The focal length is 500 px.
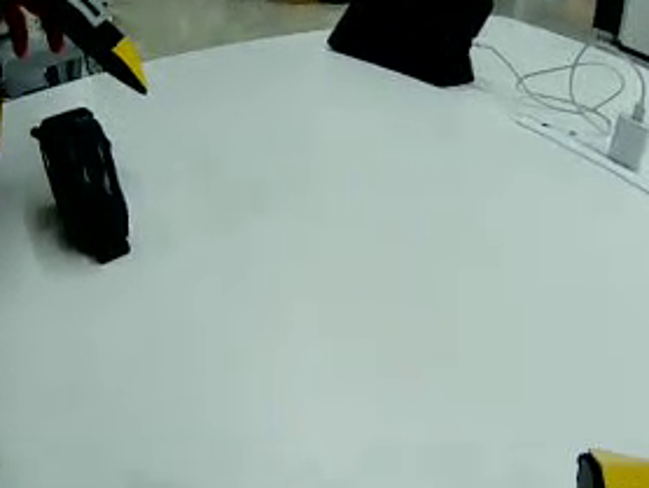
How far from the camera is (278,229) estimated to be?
1.161ft

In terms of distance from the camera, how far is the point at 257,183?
0.403 m

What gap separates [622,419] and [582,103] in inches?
20.55

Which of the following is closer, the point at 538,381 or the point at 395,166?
the point at 538,381

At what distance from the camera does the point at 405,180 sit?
0.417 m

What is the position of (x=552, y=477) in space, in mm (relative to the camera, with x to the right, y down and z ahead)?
(114, 113, 205)

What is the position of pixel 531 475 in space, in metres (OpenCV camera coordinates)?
(0.102, 0.111, 0.207)

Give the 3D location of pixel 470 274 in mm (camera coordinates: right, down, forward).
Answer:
(98, 21, 323)

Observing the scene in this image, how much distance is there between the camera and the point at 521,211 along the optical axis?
38.7 centimetres

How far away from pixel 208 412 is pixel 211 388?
0.014 metres

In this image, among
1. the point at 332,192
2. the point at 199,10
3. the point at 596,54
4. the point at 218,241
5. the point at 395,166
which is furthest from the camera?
the point at 199,10

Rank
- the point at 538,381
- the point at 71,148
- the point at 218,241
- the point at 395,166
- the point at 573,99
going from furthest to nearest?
the point at 573,99 > the point at 395,166 > the point at 218,241 > the point at 71,148 > the point at 538,381

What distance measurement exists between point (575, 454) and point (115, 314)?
0.888ft

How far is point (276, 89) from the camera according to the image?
57.9 centimetres

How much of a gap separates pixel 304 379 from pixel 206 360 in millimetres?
54

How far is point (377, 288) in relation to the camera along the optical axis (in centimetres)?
31.0

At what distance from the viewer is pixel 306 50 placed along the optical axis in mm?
723

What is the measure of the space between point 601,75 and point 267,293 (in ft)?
2.560

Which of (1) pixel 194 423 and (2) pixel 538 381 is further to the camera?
(2) pixel 538 381

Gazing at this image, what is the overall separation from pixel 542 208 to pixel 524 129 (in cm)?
16.9

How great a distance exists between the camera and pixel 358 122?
50.8cm

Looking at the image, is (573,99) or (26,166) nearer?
(26,166)

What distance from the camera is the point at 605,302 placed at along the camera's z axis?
0.998ft
